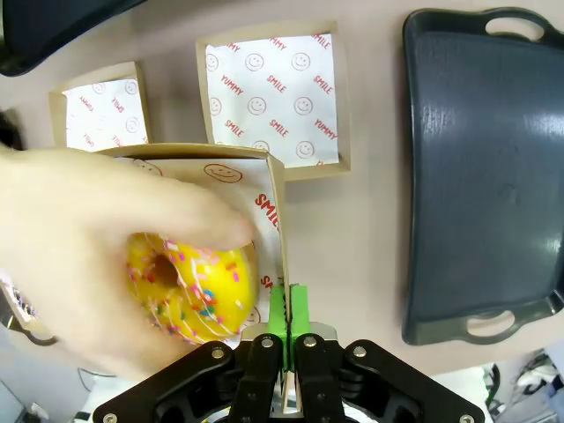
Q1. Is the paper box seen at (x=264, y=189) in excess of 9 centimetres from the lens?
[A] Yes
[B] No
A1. A

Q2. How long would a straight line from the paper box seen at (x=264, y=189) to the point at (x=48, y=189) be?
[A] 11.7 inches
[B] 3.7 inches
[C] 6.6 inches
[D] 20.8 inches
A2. B

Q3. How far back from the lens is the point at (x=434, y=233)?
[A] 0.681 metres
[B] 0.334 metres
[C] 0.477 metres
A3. B

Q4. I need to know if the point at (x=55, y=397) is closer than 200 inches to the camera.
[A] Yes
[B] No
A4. A

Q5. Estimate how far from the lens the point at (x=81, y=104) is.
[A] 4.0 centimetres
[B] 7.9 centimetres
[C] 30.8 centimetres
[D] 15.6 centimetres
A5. C

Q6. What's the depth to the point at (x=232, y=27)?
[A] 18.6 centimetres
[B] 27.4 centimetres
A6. B

